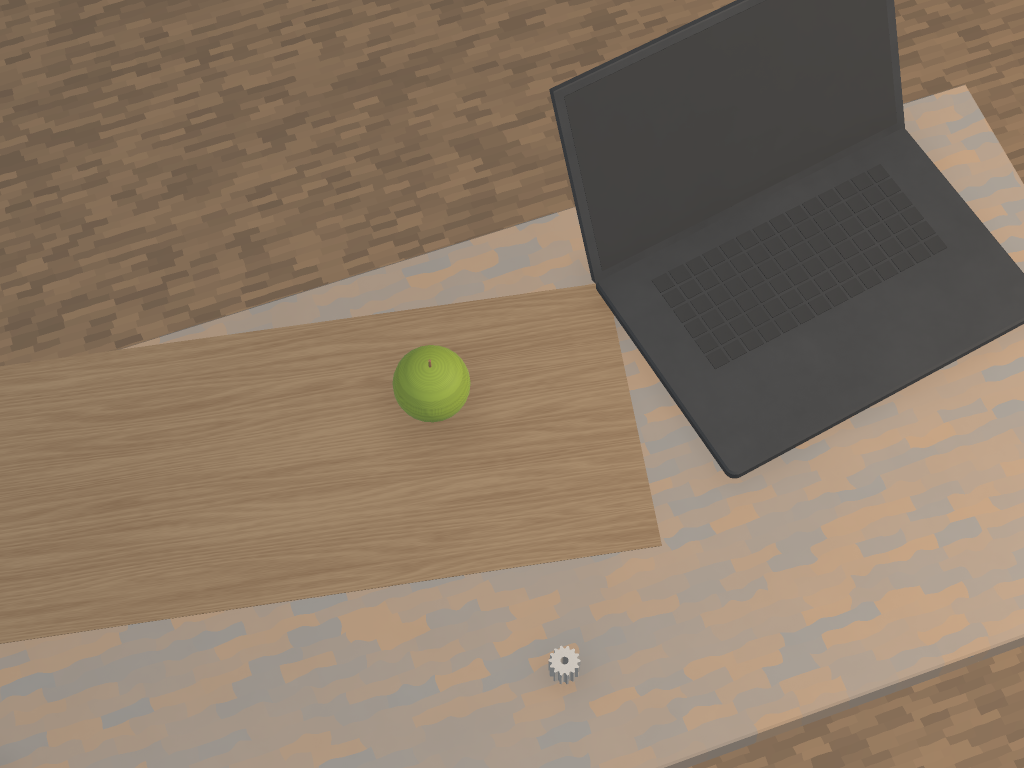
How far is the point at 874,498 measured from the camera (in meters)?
1.828

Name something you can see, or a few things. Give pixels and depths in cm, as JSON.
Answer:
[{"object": "gear", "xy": [564, 665], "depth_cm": 173.1}]

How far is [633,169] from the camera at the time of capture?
1869mm

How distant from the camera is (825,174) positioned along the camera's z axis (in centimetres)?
198.0

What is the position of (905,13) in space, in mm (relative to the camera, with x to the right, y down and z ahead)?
(589, -555, 3044)

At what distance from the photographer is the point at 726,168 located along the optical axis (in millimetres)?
1923

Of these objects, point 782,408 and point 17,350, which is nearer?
point 782,408

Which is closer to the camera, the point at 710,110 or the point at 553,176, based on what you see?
the point at 710,110

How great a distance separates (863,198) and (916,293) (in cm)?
11.5

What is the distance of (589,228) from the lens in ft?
6.178

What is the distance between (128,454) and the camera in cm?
185.2

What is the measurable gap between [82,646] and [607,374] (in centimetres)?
53.3

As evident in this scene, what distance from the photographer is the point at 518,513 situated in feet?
5.978

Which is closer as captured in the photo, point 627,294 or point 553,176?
point 627,294

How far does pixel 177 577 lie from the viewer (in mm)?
1794

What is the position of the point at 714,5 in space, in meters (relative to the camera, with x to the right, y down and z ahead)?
(0.304, -0.568, 3.053)

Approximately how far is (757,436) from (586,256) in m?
0.251

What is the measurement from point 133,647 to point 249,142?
1.310m
